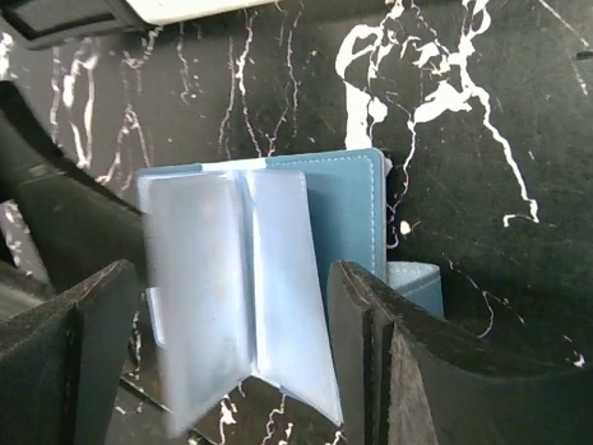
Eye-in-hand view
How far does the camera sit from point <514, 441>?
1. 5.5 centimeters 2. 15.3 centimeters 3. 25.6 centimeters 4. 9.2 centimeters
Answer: 1. 5.5 centimeters
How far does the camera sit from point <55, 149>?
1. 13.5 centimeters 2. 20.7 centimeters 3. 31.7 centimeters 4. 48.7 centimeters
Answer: 2. 20.7 centimeters
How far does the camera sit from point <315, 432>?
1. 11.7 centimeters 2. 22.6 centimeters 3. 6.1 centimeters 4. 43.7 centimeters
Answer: 2. 22.6 centimeters
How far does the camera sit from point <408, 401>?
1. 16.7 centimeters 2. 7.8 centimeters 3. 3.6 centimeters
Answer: 2. 7.8 centimeters
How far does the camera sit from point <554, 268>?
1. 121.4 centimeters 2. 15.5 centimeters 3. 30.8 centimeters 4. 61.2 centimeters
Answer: 2. 15.5 centimeters
